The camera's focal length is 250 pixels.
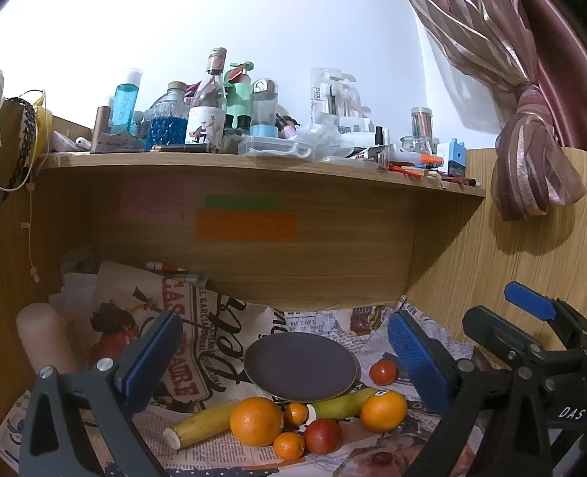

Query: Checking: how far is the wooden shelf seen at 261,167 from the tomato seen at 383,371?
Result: approx. 35.9 cm
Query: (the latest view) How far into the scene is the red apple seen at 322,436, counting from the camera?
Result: approx. 21.4 cm
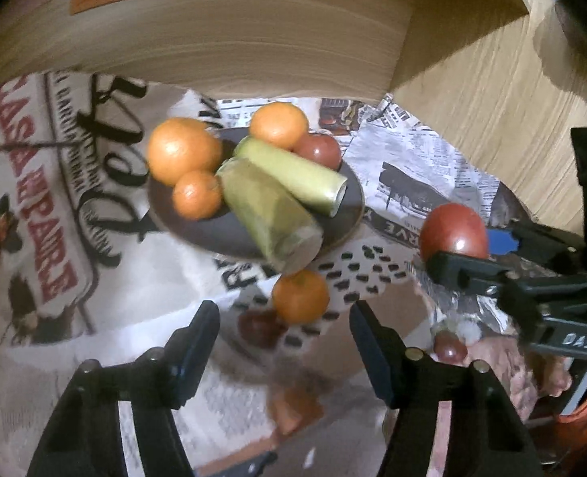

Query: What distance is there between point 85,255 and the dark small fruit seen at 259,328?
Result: approx. 15.0 cm
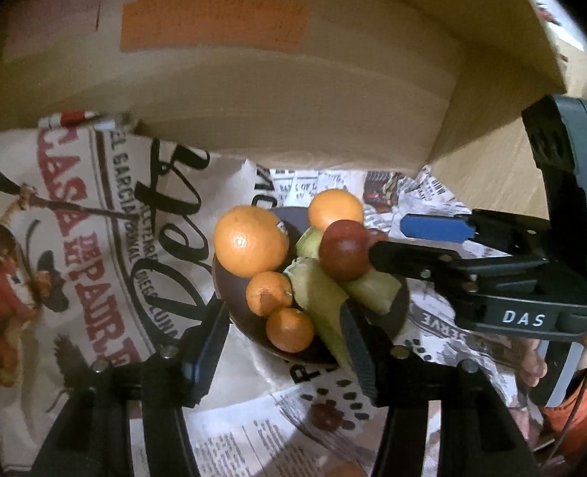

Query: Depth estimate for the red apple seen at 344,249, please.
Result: approx. 18.2 cm
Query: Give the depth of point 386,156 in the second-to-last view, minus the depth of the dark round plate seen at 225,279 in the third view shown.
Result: 12.4 cm
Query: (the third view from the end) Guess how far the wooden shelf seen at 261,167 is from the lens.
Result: approx. 27.0 cm
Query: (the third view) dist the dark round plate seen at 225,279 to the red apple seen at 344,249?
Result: approx. 10.2 cm
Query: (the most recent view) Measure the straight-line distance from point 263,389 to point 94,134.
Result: approx. 22.5 cm
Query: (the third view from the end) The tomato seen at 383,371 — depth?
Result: approx. 34.3 cm
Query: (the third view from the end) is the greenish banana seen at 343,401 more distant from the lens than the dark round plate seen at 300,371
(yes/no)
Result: no
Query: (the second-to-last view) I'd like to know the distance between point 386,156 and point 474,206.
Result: approx. 16.3 cm
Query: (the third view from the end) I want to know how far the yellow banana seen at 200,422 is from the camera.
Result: approx. 21.4 cm
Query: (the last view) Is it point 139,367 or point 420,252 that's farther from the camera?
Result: point 420,252
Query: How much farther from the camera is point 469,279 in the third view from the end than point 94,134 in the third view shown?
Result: 27.5 cm
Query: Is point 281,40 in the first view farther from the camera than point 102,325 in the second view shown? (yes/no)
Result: yes
